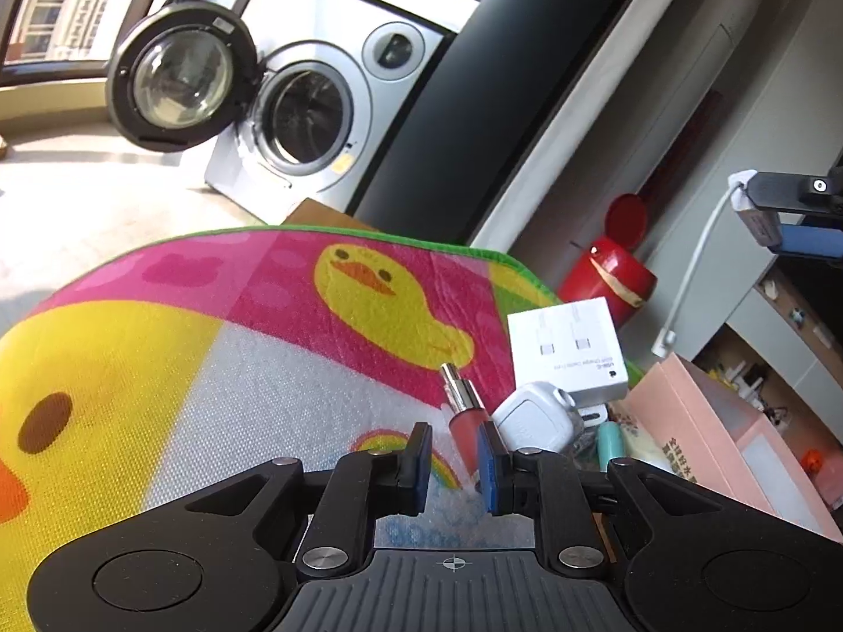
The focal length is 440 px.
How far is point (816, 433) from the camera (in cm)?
191.5
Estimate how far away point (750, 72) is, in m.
1.279
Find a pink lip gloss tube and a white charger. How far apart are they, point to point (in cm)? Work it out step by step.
Pink lip gloss tube: at (462, 395), depth ≈ 22.9 cm
White charger: at (539, 414), depth ≈ 21.4 cm
Difference across the image ≈ 4.0 cm
Depth difference = 22.9 - 21.4 = 1.5 cm
Straight-line distance = √(difference across the image² + depth difference²) = √(4.0² + 1.5²) = 4.3 cm
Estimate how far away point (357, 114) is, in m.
1.155
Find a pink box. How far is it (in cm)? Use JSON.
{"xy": [720, 445], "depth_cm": 25.7}
